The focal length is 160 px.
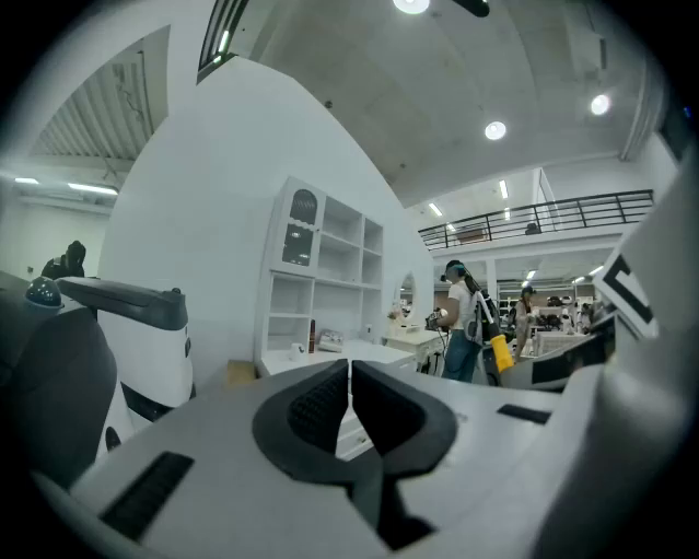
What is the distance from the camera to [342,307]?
1549 mm

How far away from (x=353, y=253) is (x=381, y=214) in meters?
0.94

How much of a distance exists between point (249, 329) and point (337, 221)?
119.9cm

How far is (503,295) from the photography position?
347.3cm

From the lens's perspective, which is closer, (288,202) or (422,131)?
(288,202)

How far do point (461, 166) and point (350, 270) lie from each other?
219.38 inches

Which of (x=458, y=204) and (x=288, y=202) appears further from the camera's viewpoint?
(x=458, y=204)

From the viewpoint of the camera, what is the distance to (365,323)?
162.9cm

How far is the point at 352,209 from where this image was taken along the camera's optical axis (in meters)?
1.37

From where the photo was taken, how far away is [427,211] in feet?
18.32

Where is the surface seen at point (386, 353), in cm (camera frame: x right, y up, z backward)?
(28.4, -57.0, -118.6)

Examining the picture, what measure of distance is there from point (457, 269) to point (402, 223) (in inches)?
49.75

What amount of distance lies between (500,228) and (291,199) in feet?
18.61

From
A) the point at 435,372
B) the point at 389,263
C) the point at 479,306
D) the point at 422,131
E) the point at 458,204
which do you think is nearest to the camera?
the point at 479,306

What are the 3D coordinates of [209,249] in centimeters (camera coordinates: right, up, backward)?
(-91.6, 19.4, -88.5)

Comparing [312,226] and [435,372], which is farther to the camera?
[435,372]

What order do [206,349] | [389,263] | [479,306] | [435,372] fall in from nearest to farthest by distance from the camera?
[206,349], [479,306], [389,263], [435,372]

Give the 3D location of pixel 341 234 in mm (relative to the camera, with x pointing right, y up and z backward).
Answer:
(-74, 436, -1569)

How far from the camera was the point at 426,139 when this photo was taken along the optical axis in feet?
12.76

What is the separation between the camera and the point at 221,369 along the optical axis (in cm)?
86.0

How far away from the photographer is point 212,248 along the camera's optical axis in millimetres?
899

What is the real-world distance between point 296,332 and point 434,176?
6057mm

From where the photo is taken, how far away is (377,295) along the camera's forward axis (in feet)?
5.15
